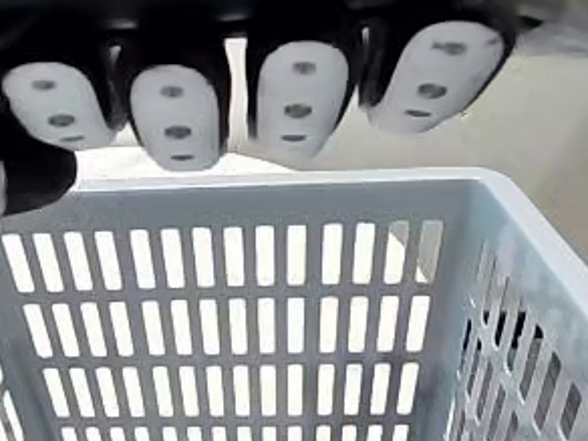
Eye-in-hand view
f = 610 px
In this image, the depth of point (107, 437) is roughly 33.5 centimeters.
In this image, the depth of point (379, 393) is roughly 32.8 centimeters.
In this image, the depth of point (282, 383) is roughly 31.0 centimeters.
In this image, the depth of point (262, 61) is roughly 7.9 centimeters.
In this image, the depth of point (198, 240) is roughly 27.3 centimeters.
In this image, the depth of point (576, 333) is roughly 19.8 centimeters.
